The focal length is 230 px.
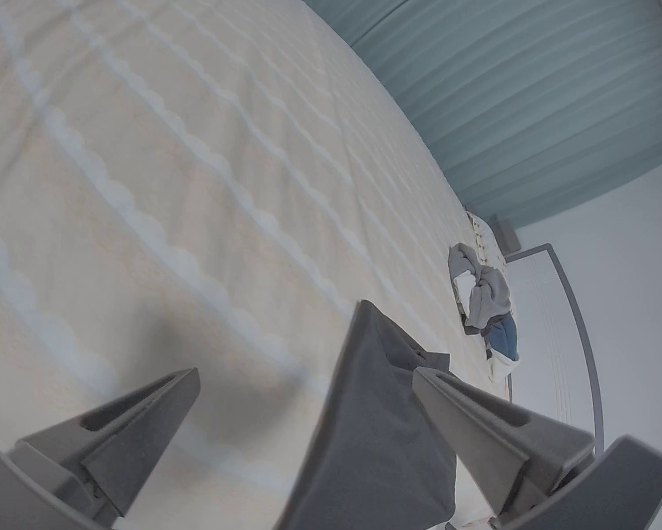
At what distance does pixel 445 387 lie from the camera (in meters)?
0.076

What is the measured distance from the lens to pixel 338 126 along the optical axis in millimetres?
334

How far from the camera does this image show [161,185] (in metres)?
0.121

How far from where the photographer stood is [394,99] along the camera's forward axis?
122.3 centimetres

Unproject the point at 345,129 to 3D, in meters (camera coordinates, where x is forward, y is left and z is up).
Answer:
(0.354, -0.028, 0.226)

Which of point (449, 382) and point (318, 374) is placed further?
point (318, 374)

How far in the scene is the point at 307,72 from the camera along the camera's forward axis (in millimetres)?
342

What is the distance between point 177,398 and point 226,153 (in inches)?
6.98

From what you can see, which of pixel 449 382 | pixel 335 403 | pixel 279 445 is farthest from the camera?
pixel 335 403

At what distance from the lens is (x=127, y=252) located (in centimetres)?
9.7

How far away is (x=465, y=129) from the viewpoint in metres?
1.220

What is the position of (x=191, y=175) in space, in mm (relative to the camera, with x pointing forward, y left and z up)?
(139, 98, 64)

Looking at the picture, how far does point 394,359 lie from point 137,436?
0.233 m

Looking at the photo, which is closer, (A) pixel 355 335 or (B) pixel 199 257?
(B) pixel 199 257

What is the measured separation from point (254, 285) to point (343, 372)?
10.2 centimetres

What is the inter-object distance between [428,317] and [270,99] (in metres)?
0.389

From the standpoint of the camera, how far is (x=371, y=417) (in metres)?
0.184

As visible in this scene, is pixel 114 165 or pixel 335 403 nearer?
pixel 114 165

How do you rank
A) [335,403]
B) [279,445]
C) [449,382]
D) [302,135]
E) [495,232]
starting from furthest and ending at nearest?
[495,232]
[302,135]
[335,403]
[279,445]
[449,382]

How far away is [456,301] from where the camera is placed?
0.518 metres

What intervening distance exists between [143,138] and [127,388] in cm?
15.9

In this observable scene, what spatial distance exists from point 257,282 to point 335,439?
5.25 inches

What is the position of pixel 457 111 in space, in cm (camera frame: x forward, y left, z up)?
(116.1, -79.0, 91.5)
